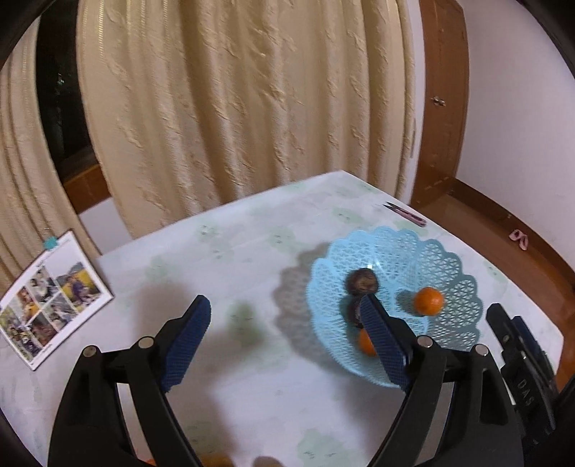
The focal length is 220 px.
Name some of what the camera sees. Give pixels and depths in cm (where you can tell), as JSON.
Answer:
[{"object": "photo calendar", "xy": [47, 298]}, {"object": "light blue lattice basket", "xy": [453, 280], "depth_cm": 22.8}, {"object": "orange", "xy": [427, 301], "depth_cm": 21.8}]

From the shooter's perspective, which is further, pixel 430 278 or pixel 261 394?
pixel 430 278

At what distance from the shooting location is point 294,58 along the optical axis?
0.548m

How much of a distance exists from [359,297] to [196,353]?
0.707 ft

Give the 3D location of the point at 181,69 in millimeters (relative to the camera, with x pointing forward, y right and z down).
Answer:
(429, -286, -465)

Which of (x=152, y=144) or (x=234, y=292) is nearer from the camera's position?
(x=234, y=292)

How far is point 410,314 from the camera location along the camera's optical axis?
23.8cm

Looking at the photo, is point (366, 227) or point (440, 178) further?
point (440, 178)

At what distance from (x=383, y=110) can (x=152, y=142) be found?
0.831 m

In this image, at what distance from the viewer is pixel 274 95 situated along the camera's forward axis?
514mm

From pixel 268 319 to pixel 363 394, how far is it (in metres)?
0.147

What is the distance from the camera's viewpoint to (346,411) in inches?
6.50

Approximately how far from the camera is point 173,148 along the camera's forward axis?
458 mm

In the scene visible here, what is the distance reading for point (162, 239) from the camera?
1.262 feet

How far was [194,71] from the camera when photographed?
44.3 centimetres

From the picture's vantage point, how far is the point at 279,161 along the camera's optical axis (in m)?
0.646

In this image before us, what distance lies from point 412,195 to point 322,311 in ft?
5.265

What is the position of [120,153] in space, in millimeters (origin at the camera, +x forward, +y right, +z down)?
(440, -440, -225)
